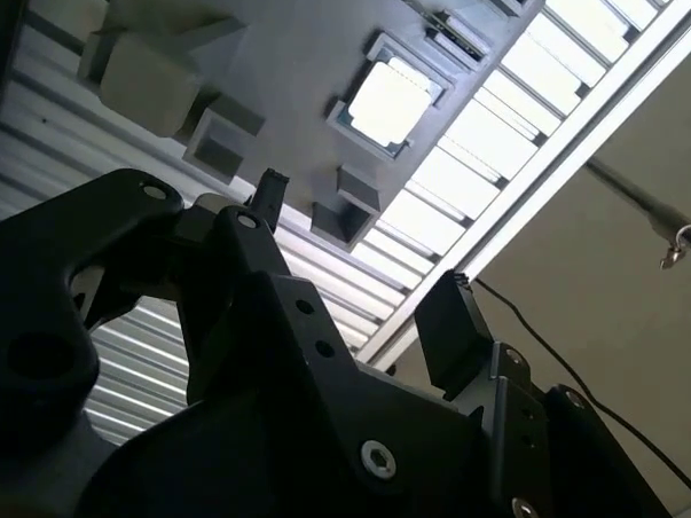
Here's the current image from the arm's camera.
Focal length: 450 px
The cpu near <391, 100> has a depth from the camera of 28.3 centimetres.
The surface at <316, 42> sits 27.8 centimetres from the camera.
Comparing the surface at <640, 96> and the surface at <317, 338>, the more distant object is the surface at <640, 96>.
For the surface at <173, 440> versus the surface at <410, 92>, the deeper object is the surface at <410, 92>.
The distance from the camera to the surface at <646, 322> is 143.1 centimetres.
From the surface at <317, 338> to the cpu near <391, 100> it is 23.7 centimetres.
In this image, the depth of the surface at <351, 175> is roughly 32.1 centimetres.
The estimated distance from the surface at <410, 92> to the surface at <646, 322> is 150.6 centimetres.
